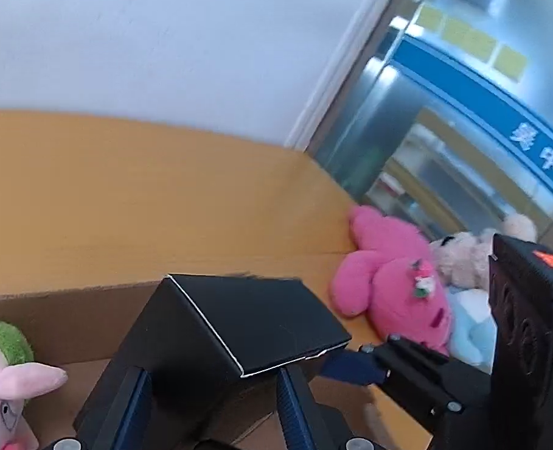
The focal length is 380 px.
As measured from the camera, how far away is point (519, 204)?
68.4cm

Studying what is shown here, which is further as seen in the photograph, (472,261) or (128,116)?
(128,116)

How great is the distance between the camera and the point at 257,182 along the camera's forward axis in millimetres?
709

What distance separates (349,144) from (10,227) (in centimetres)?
88.7

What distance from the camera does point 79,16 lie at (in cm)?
50.2

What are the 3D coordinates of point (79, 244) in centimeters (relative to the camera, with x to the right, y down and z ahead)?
(-21.1, 1.7, 36.2)

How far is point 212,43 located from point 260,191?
32.3 centimetres

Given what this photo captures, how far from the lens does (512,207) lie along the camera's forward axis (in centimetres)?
69.7

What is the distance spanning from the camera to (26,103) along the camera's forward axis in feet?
1.77

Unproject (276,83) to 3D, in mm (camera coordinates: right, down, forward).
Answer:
(9, -337, 850)

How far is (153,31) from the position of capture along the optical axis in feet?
1.98

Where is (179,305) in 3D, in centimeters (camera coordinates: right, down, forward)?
(-2.9, 2.4, 10.7)

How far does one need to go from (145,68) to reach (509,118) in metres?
0.77

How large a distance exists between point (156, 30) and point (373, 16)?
56.2 cm

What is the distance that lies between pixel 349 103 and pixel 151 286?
860 millimetres

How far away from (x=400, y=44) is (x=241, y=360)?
3.309 ft

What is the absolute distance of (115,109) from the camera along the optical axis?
665 mm

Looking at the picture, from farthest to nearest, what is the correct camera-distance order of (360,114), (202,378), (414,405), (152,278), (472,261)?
(360,114)
(472,261)
(152,278)
(414,405)
(202,378)

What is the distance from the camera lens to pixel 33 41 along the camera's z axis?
0.48m

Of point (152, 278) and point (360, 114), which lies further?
point (360, 114)

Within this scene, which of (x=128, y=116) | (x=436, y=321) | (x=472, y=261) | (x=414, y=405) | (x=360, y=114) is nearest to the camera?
(x=414, y=405)

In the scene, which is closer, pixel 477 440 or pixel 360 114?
pixel 477 440

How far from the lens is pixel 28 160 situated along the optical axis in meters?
0.43
